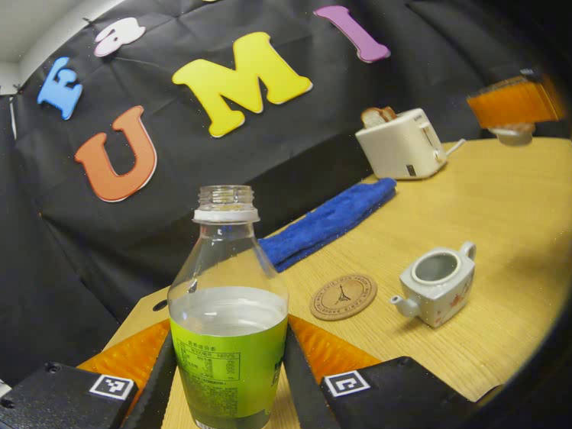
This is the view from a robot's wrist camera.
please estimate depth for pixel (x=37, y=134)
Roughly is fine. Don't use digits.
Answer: Four hundred thirty-seven millimetres
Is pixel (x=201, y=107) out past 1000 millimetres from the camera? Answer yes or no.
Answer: No
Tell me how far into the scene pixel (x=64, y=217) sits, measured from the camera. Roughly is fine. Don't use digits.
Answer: Four hundred eighty-eight millimetres
